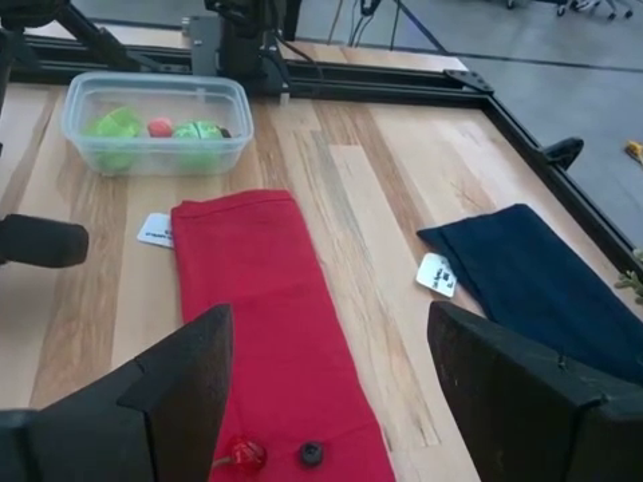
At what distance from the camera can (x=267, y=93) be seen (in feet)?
1.80

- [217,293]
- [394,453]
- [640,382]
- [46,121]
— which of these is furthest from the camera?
[46,121]

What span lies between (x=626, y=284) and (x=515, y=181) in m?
0.27

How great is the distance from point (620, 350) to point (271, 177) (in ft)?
1.16

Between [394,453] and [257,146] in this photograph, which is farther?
[257,146]

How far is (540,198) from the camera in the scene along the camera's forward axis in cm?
53.9

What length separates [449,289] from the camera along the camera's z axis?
39.9 centimetres

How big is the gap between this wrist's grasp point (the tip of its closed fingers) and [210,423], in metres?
0.04

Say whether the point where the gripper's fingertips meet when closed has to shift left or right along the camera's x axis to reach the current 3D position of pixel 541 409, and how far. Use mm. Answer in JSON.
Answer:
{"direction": "right", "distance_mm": 30}

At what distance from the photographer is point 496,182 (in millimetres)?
545

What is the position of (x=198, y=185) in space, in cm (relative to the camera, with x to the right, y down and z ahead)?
(-12.3, -5.6, 42.7)

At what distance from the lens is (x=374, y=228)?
439mm

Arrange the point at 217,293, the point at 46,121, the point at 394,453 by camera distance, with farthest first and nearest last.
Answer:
the point at 46,121
the point at 217,293
the point at 394,453

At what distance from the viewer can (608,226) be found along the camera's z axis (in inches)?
19.45

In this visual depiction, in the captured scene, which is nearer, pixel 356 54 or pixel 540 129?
pixel 356 54

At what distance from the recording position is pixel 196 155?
412 mm

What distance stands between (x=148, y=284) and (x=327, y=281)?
0.15m

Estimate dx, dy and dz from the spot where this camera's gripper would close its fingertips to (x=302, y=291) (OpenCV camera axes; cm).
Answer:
(-1.9, 2.2, 24.4)

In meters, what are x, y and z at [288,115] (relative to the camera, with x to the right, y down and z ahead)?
(-0.043, -0.160, 0.554)

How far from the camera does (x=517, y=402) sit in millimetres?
73

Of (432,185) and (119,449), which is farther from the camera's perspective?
(432,185)

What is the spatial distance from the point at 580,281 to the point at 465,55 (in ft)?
10.73

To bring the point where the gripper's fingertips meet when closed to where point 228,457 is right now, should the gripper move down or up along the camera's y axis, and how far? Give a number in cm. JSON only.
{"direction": "down", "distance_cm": 10.9}

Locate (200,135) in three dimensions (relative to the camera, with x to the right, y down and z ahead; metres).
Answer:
(-0.119, -0.103, 0.418)

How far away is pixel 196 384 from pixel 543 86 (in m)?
3.60

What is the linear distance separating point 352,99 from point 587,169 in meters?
2.30

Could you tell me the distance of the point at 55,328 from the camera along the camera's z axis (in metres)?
0.29
